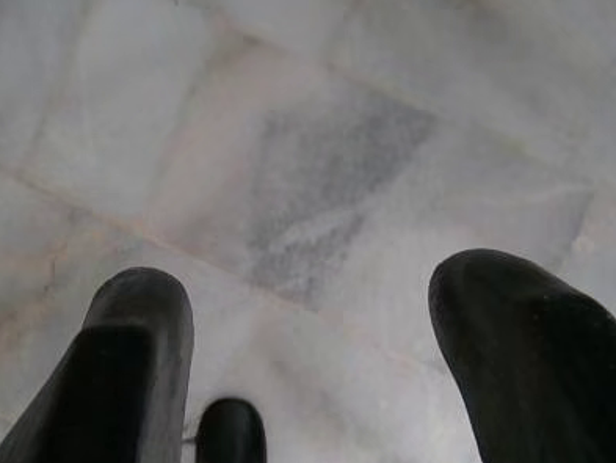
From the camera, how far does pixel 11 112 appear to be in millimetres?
688

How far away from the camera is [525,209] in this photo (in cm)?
69.5

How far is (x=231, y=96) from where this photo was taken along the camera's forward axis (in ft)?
2.295

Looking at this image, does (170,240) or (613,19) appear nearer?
(170,240)

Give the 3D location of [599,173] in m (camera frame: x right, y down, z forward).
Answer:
(0.305, -0.059, 0.709)

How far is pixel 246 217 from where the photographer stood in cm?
67.4

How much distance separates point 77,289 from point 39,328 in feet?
0.187

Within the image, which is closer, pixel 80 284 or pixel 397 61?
pixel 80 284

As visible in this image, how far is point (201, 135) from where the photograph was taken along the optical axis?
690 millimetres

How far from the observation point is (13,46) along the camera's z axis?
2.309 feet

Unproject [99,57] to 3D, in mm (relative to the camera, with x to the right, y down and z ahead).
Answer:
(-233, -194, 703)

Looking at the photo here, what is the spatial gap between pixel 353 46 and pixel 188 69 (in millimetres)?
182

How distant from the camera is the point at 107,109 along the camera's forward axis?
27.23 inches

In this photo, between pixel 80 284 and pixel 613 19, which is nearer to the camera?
pixel 80 284

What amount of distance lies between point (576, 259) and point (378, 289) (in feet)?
0.684

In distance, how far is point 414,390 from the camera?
65.0 centimetres

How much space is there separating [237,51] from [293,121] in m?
0.102

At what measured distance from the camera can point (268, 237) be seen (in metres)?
0.671

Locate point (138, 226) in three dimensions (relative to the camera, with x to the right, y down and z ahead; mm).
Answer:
(-181, -5, 667)

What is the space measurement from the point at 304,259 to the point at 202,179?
13.9 cm

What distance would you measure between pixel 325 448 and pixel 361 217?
0.241m
